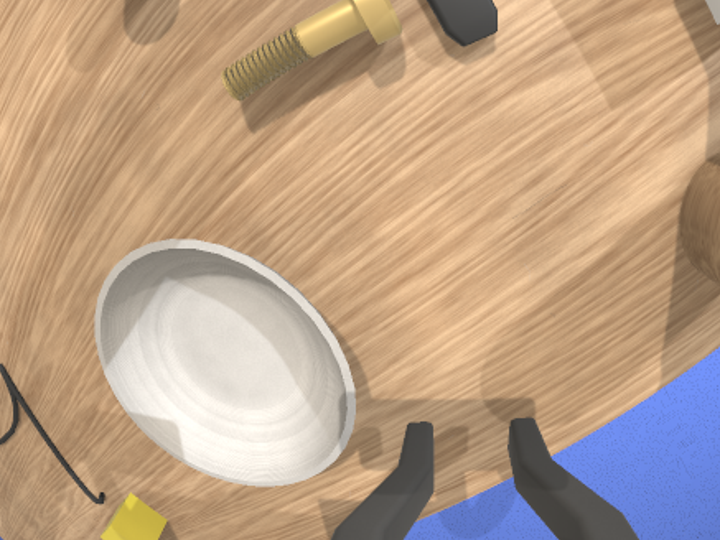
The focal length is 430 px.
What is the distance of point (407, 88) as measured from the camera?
0.412ft

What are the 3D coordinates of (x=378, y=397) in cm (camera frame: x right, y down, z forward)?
(0.7, 5.1, 16.9)

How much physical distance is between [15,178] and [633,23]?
0.864 ft

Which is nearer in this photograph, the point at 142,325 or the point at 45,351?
the point at 142,325

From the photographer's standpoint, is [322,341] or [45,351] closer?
[322,341]

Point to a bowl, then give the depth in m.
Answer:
(224, 363), 0.170 m

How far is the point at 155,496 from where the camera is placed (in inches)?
8.93

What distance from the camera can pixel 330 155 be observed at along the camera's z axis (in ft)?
0.451

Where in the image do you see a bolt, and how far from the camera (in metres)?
(317, 35), 0.109 metres

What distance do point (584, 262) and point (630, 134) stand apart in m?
0.048

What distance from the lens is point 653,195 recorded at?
122 mm

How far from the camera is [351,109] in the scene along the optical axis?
13.1 cm

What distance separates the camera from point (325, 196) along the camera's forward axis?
0.468 feet

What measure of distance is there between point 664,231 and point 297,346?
14.3cm

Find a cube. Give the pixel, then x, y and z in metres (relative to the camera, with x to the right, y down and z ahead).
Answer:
(134, 529), at (-0.150, 0.158, 0.214)

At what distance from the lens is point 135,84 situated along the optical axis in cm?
13.8

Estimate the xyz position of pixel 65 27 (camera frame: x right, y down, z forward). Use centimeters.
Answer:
(-12.8, -10.0, 13.3)

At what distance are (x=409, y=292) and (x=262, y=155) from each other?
6.9 centimetres

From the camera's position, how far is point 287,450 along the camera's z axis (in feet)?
0.549
